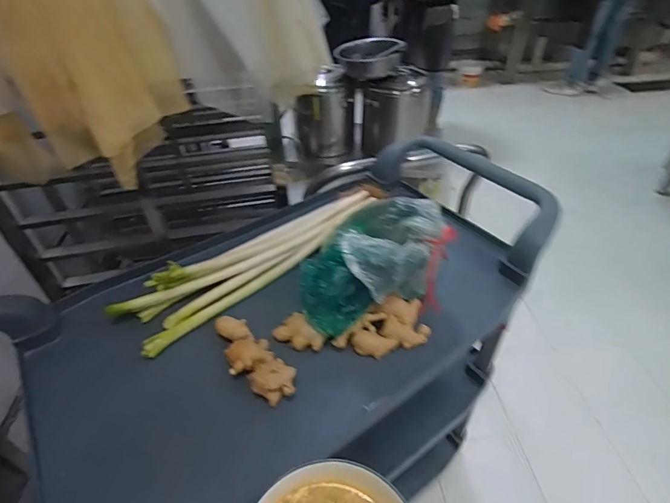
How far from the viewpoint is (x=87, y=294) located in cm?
74.1

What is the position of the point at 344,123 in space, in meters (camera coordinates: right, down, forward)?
(0.056, -0.768, 2.402)

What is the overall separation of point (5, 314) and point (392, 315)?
63.3cm

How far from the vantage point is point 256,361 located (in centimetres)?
61.5

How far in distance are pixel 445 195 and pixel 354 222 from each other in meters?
1.692

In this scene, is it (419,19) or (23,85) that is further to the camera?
(419,19)

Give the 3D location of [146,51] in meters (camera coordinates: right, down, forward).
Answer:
(-0.310, -0.329, 0.662)

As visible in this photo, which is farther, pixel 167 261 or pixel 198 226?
pixel 198 226

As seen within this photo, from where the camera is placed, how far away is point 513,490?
1.229 metres

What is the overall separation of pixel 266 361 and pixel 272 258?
258 millimetres

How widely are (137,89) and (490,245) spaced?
0.695 meters

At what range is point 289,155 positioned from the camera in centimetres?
254.1

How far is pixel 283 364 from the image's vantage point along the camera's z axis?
24.02 inches

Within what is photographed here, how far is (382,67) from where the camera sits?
2179mm

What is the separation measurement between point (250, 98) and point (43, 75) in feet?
1.131

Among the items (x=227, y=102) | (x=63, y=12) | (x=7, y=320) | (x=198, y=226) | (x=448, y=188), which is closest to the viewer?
(x=63, y=12)

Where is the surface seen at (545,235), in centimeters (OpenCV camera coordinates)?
(38.0, -2.9, 72.7)

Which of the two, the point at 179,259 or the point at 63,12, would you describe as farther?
the point at 179,259

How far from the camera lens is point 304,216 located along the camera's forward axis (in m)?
0.915

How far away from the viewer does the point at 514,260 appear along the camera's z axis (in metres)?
0.757

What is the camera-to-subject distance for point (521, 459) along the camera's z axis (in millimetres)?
1284

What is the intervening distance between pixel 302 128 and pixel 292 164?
9.59 inches

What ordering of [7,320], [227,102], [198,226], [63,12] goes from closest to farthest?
[63,12] < [7,320] < [227,102] < [198,226]
